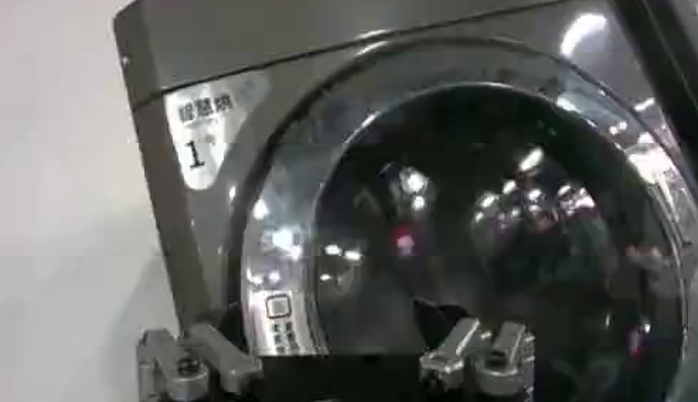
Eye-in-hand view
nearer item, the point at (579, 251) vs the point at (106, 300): point at (579, 251)
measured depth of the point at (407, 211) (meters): 0.594
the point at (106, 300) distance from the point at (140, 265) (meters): 0.121
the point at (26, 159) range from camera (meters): 1.191
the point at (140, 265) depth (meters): 1.189
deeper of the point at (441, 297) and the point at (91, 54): point at (91, 54)
